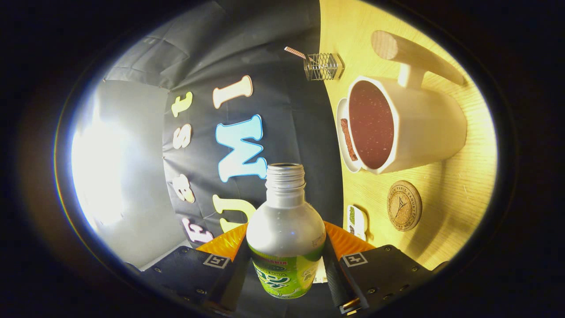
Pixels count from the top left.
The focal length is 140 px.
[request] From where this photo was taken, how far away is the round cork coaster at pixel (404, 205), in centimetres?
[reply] I'd estimate 14.2 cm.
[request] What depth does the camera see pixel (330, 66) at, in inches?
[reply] I'd estimate 11.1 in.
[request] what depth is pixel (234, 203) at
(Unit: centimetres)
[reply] 72.3 cm from the camera.
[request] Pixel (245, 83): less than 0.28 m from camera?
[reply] Nope.
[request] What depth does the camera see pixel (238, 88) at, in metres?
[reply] 0.684 m from the camera.
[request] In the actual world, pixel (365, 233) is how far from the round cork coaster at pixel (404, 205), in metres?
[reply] That's roughly 0.207 m.
